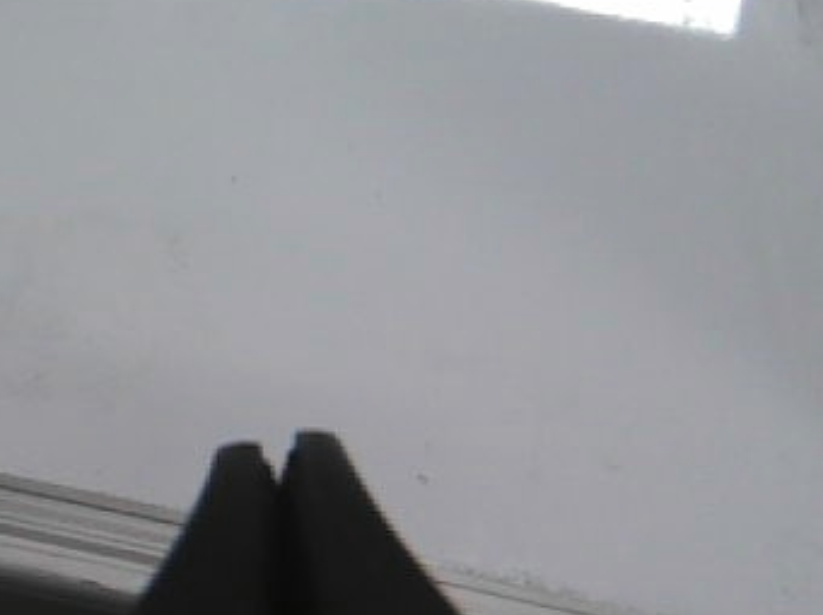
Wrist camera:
**Would a move to the left bring the gripper in line with the whiteboard at x=220, y=186?**
Yes.

**Along the gripper's pointing direction, would the whiteboard at x=220, y=186 lie beyond a 10 centimetres advance?**
Yes.

